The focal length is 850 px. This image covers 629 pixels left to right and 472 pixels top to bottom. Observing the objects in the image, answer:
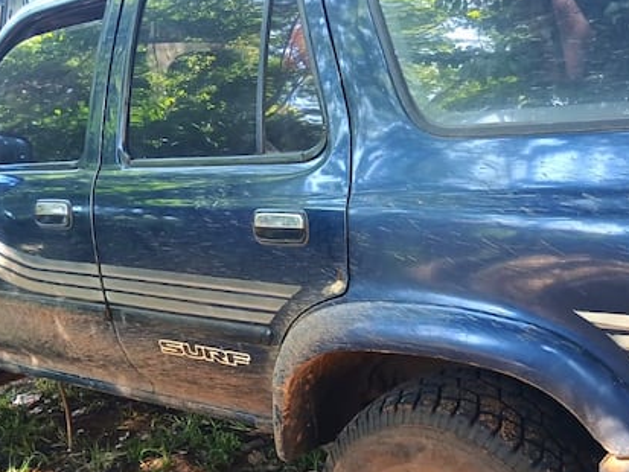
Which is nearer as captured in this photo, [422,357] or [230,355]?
[422,357]

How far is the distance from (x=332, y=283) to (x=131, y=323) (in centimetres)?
83

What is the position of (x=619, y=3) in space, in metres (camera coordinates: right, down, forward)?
(0.63, -0.48, 1.69)

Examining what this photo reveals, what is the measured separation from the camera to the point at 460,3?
1.96 m

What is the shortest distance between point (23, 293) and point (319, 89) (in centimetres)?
137

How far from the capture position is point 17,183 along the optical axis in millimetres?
2917

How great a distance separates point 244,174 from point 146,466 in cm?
186

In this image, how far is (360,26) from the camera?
209 cm

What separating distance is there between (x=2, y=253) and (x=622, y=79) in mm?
2135

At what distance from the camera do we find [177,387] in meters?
2.65

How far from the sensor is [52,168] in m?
2.84

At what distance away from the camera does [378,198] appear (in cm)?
198

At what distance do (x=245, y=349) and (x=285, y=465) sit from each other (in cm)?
132

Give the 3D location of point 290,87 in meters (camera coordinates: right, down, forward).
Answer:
(-0.06, -0.39, 2.26)

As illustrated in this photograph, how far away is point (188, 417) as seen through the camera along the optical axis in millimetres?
3988

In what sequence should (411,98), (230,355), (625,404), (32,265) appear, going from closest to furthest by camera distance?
1. (625,404)
2. (411,98)
3. (230,355)
4. (32,265)

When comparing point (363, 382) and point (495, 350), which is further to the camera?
point (363, 382)

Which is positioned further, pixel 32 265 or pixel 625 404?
pixel 32 265

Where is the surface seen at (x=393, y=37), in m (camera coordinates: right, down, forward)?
(0.19, -0.48, 2.05)

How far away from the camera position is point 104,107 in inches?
107

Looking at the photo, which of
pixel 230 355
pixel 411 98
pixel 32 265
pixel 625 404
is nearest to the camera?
pixel 625 404

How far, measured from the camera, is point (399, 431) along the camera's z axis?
201 cm

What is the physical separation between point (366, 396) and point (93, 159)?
44.2 inches
